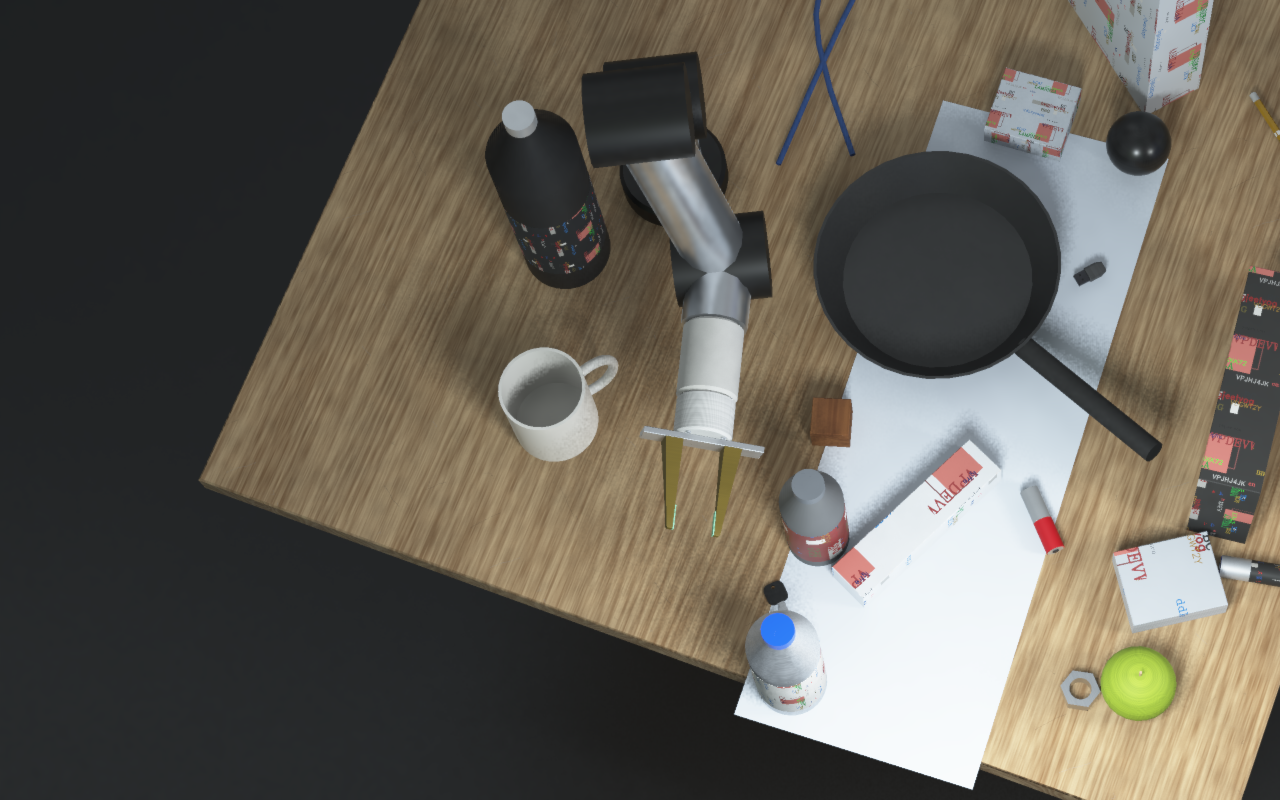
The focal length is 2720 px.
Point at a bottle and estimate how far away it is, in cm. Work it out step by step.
Location: (548, 196)
Edge pixels: (505, 210), (589, 177)
Span in the image = sqrt((589 - 505)^2 + (210 - 177)^2) = 90 px
Real span ≈ 8.5 cm
Distance = focal length * real span / span in the image = 2720 * 8.5 / 90 = 256.9 cm
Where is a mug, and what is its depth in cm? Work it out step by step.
Location: (552, 401)
Edge pixels: (548, 460), (561, 351)
Span in the image = sqrt((561 - 548)^2 + (460 - 351)^2) = 110 px
Real span ≈ 10.9 cm
Distance = focal length * real span / span in the image = 2720 * 10.9 / 110 = 269.5 cm
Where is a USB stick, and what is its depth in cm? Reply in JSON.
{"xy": [1090, 273], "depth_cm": 266.1}
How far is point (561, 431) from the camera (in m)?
2.599
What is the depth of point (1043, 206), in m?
2.653
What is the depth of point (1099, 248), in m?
2.680
